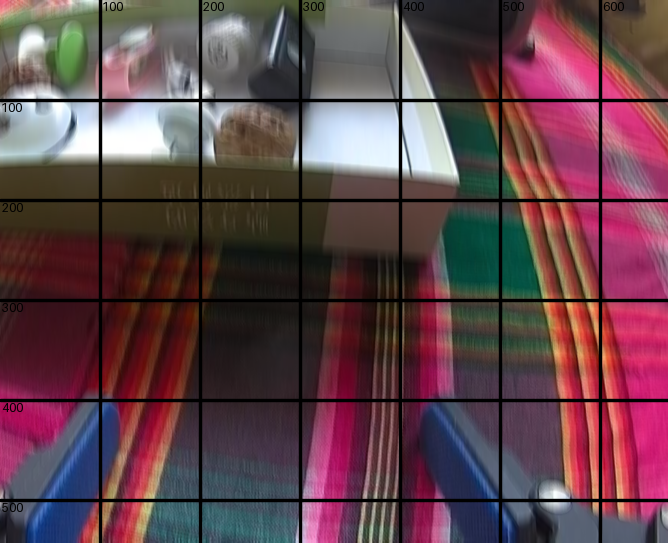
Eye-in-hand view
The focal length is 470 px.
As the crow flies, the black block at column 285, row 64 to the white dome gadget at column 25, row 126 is 11.6 cm.
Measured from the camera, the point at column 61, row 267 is 14.0 cm away.
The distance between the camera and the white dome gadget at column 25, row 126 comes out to 16.1 cm.
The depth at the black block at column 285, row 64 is 18.5 cm.
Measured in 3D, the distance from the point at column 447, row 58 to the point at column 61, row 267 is 24.2 cm.
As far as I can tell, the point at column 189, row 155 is 17.2 cm from the camera.
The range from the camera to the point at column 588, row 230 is 18.0 cm.
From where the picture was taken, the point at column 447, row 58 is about 26.2 cm away.
